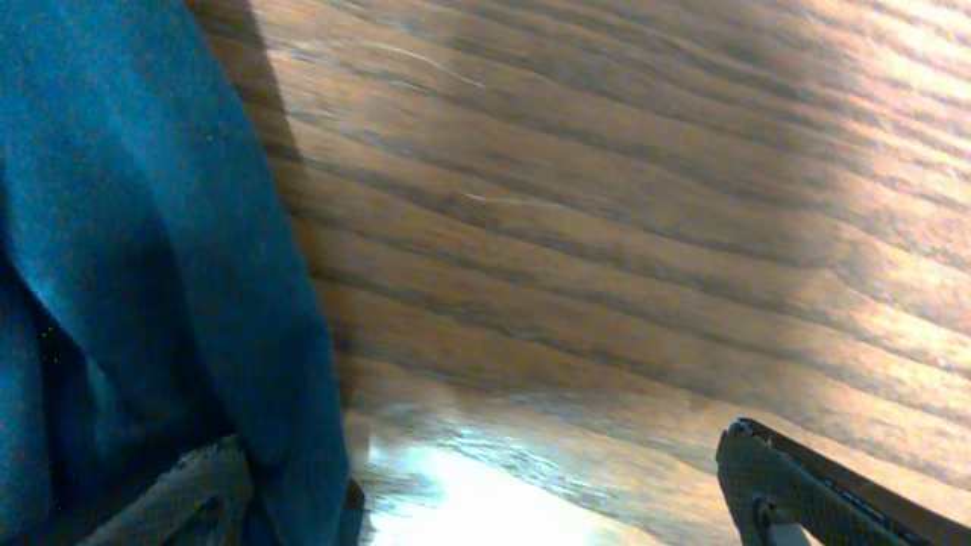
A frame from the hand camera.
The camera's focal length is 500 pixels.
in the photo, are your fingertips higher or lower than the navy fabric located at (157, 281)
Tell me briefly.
In the photo, the fingertips appear lower than the navy fabric located at (157, 281).
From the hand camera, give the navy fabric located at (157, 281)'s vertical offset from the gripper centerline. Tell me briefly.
Around 3 centimetres up, I think.
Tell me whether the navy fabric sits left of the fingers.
yes
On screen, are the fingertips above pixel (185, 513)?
Yes.
